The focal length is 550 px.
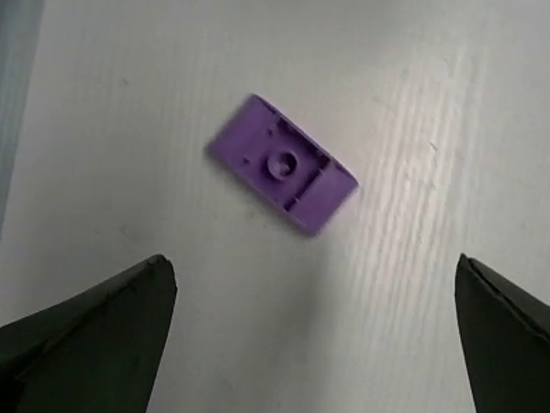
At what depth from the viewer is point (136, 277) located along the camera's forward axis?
0.420 feet

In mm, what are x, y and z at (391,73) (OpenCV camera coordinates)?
(55, -63, 256)

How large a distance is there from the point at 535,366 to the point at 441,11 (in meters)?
0.210

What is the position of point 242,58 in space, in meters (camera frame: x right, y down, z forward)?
(-0.014, -0.069, 0.257)

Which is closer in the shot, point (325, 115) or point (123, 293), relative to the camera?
point (123, 293)

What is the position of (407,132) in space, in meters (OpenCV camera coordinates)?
(0.063, -0.035, 0.256)

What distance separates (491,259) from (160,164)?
0.535ft

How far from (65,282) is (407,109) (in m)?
0.177

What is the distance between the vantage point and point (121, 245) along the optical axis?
0.846 ft

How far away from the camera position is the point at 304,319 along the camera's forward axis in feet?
0.843

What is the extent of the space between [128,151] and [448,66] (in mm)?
155

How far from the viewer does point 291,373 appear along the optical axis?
0.257m

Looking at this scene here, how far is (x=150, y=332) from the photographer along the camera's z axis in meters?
0.135

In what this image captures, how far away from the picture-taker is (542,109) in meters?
0.255

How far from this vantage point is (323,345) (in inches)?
10.10

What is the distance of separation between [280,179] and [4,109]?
12.8 cm

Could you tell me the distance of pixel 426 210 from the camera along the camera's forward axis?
0.840 ft

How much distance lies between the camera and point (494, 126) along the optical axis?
25.5cm

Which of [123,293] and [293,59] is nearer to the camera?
[123,293]

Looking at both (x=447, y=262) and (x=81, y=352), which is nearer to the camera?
(x=81, y=352)

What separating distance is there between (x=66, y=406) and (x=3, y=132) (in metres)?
0.197
